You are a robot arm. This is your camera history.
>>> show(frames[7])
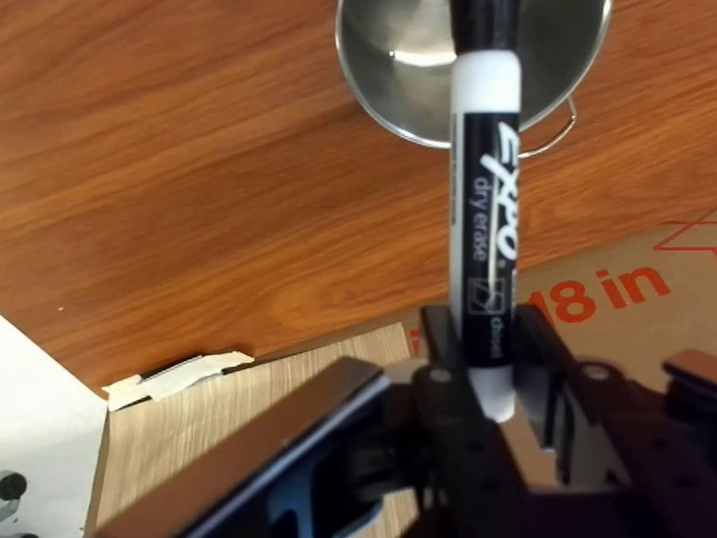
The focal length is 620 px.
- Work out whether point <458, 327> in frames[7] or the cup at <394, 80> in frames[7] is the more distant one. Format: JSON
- {"answer": "cup at <394, 80> in frames[7]"}
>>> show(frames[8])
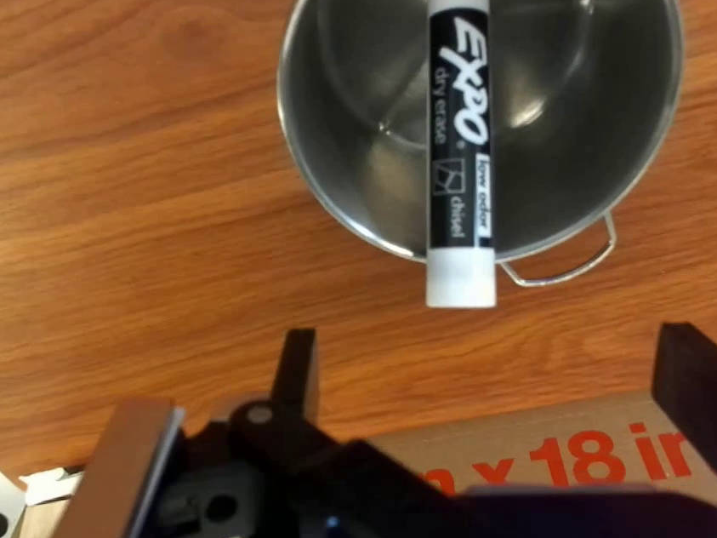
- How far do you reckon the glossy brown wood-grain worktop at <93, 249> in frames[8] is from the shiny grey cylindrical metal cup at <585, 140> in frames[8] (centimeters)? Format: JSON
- {"answer_cm": 20.6}
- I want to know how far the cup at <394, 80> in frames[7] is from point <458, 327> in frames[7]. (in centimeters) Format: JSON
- {"answer_cm": 14.3}
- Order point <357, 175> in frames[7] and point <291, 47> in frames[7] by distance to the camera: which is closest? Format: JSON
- {"answer": "point <291, 47> in frames[7]"}
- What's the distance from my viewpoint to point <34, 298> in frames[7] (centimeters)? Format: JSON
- {"answer_cm": 37.9}
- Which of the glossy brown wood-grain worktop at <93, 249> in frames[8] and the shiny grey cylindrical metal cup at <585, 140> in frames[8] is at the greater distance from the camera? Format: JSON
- {"answer": "glossy brown wood-grain worktop"}
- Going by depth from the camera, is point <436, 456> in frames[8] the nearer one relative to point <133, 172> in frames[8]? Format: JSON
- {"answer": false}
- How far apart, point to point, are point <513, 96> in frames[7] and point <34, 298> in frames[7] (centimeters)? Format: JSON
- {"answer_cm": 33.4}
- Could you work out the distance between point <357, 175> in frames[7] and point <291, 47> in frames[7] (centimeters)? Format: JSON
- {"answer_cm": 7.9}
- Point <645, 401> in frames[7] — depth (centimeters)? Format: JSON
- {"answer_cm": 11.5}
